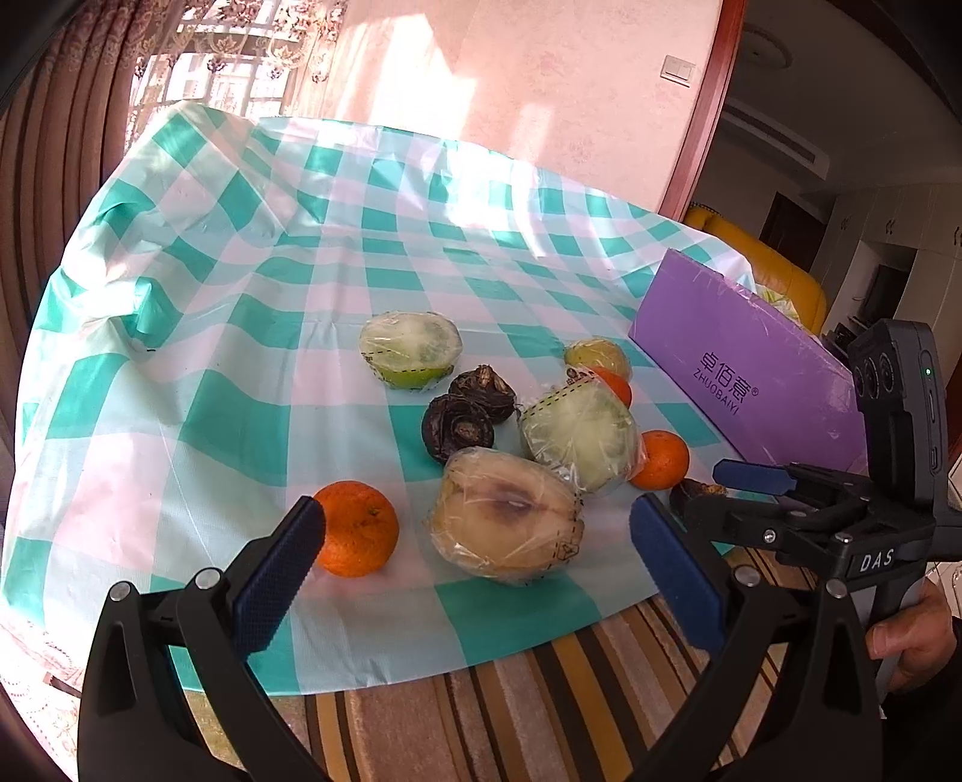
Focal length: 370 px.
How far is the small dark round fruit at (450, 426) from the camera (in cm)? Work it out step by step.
True size ≈ 3.5 cm
Edge pixels: (422, 437), (487, 413)
Size in pixels = √((487 - 422)² + (437 - 413)²) = 69 px
Distance from the camera = focal length · true size / size in pixels = 370 · 3.5 / 69 = 18.8 cm
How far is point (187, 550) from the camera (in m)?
0.095
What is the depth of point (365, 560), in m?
0.118
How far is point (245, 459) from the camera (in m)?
0.145
